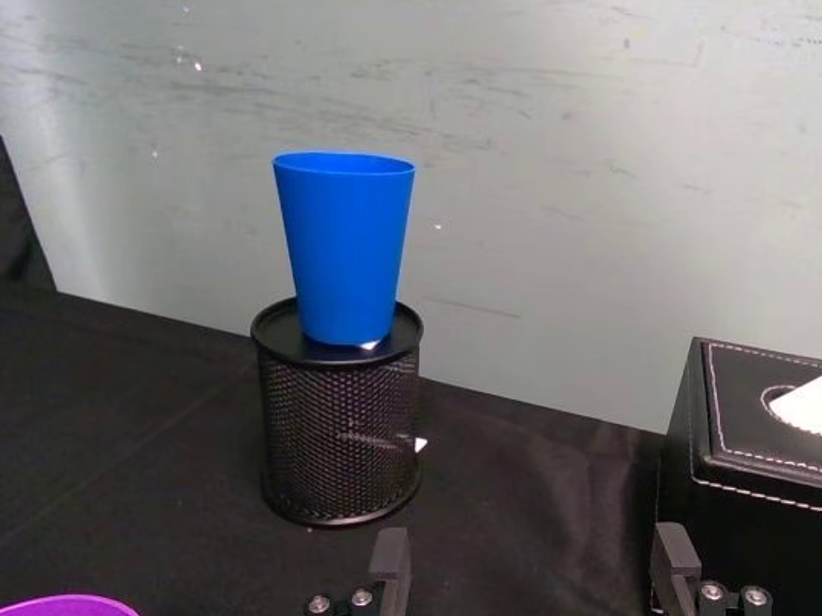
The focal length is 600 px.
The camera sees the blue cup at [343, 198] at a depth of 10 inches.
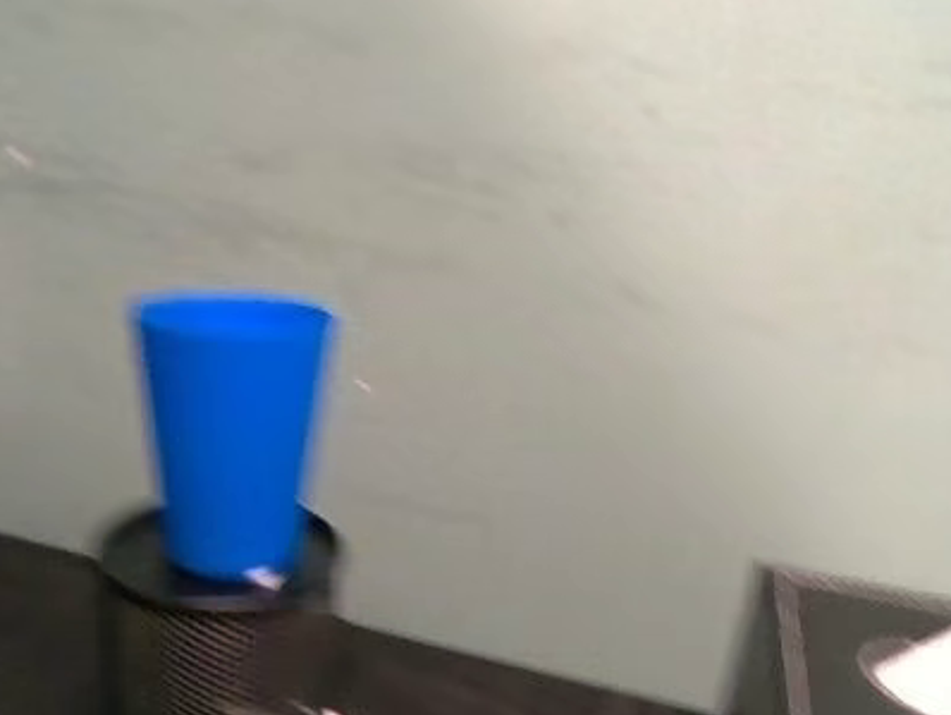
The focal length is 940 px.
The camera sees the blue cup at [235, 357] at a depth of 10 inches.
